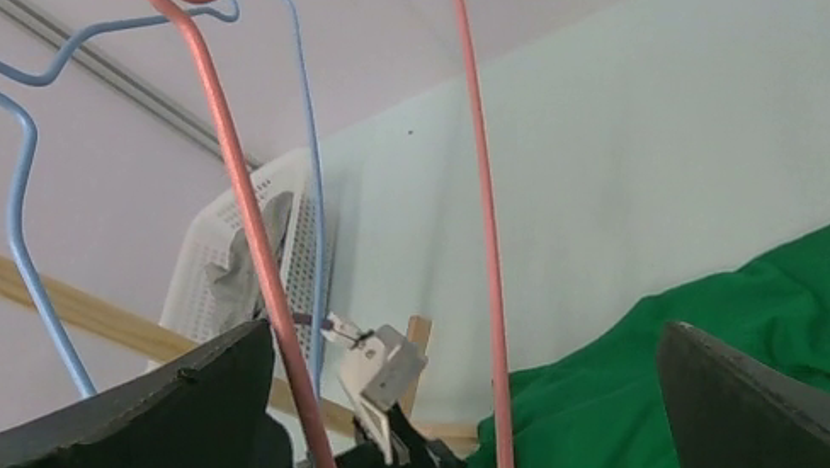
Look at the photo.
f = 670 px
With respect to the gripper tips, the lateral displacement of the shirt at (616, 431) is 10.6 centimetres right.
The fingertips would draw even with the shirt at (616, 431) after a forward move of 12.7 centimetres.
